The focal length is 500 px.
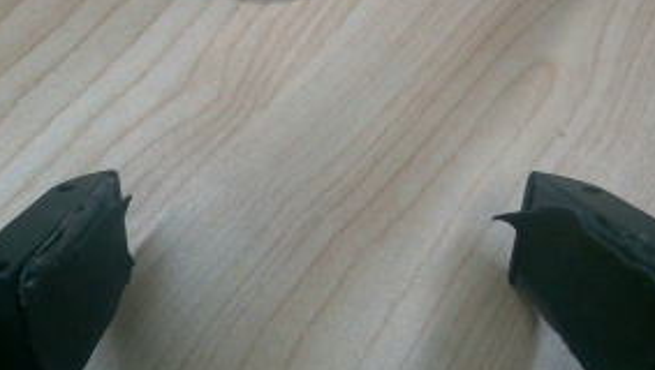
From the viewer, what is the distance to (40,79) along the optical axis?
117mm

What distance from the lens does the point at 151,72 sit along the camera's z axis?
120 millimetres

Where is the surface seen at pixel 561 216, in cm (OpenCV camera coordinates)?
(3.7, 0.5, 8.2)

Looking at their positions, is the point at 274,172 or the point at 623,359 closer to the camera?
the point at 623,359

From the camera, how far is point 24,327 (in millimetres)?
58

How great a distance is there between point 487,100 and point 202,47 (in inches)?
2.78

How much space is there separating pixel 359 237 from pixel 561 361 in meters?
0.045

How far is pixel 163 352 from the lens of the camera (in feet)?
0.301

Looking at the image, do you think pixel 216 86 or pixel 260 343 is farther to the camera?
pixel 216 86

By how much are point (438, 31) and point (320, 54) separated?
31 millimetres

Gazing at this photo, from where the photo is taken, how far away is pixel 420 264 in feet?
0.343

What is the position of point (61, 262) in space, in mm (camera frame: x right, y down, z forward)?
(-37, 11, 66)

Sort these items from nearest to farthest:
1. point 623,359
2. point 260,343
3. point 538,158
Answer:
point 623,359 < point 260,343 < point 538,158

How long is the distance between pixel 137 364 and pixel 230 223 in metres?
0.033

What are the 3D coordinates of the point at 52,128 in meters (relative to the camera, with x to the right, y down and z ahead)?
(-0.064, -0.013, 0.112)

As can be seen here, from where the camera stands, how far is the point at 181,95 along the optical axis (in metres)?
0.118

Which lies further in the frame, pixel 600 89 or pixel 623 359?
pixel 600 89

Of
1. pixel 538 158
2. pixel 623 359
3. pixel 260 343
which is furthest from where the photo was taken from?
pixel 538 158

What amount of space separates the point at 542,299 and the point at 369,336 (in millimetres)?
31

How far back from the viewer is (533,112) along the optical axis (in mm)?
124

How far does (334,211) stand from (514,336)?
43mm

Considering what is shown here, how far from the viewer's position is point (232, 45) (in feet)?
0.413

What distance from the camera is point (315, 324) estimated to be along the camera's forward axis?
97 mm
